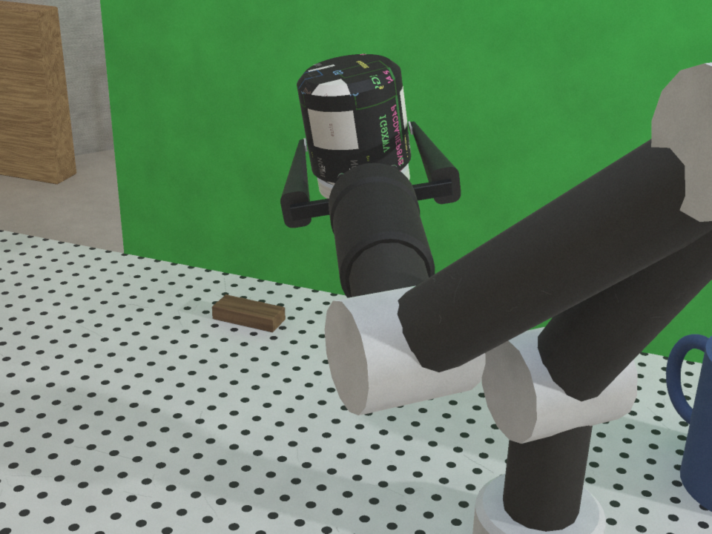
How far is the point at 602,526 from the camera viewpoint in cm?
55.7

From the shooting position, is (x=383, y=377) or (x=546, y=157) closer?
(x=383, y=377)

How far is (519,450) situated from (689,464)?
0.161 meters

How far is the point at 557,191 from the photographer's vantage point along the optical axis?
3.387 feet

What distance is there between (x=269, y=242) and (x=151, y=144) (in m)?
0.188

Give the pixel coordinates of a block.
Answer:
(248,313)

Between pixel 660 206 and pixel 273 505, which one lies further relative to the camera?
pixel 273 505

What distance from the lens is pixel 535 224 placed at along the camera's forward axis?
0.413 m

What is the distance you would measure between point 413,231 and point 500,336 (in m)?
0.126

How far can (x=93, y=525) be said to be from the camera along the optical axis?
0.597m

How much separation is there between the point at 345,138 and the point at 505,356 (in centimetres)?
25.8

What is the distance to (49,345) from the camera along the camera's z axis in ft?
2.581

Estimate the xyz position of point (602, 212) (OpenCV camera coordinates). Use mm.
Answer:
(98, -22, 387)

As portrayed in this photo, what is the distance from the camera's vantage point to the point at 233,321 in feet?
2.697

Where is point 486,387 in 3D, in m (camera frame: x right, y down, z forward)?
(0.073, 0.067, 0.542)

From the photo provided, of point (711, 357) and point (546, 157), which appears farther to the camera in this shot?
point (546, 157)

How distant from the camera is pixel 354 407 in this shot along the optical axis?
477mm

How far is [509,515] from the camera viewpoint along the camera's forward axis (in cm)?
56.0
